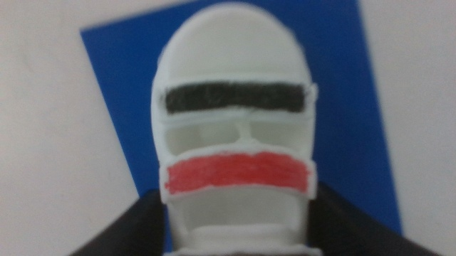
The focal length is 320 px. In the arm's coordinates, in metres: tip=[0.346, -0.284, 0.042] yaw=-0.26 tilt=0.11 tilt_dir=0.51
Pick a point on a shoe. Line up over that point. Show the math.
Shoe: at (235, 121)
Spot straight below the gripper: (234, 190)
Gap right in the image ≈ -0.002 m
Gap up in the image ≈ 0.038 m
Image right, in the arm's axes = (cos(yaw), sin(yaw)) = (cos(-0.26), sin(-0.26)) = (0.966, -0.257)
Image up, in the arm's axes = (-sin(yaw), cos(yaw)) = (0.257, 0.966)
Move = gap right × image right + gap up × image up = -0.002 × (0.966, -0.257) + 0.038 × (0.257, 0.966) = (0.008, 0.037) m
New position = tip + move = (0.346, -0.284) + (0.008, 0.037) = (0.354, -0.247) m
Length of the move = √(0.008² + 0.037²) = 0.038 m
Already lined up (within 0.02 m)? 0.038 ≥ 0.02, so no
